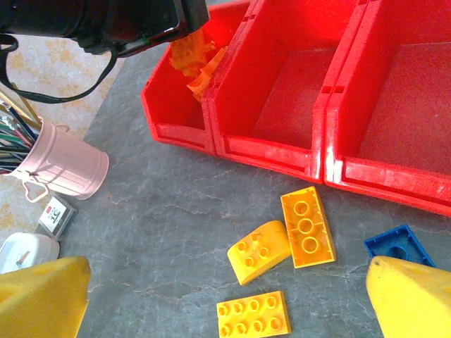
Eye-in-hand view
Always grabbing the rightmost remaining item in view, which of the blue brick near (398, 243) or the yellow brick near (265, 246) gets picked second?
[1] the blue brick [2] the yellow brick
2
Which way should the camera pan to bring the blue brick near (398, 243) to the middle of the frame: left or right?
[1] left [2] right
2
